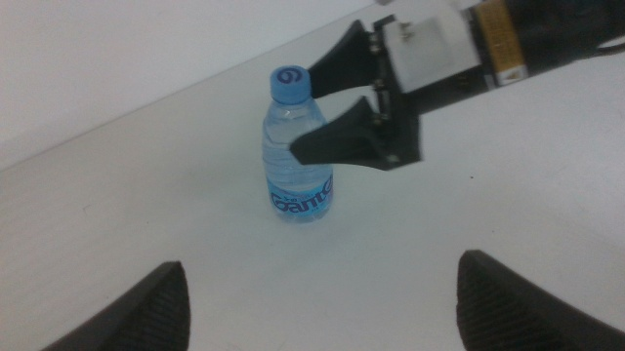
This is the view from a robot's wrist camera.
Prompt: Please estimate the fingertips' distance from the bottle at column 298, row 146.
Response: About 0.196 m

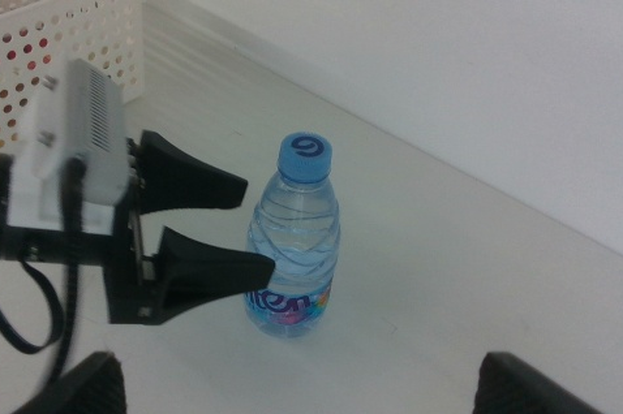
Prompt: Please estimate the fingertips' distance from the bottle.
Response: About 0.244 m

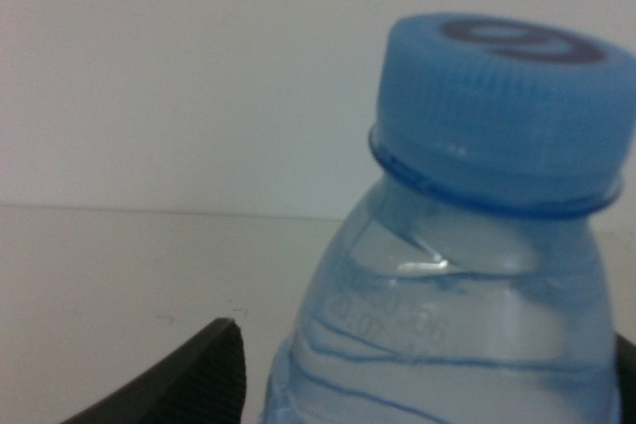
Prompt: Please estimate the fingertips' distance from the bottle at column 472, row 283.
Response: About 0.183 m

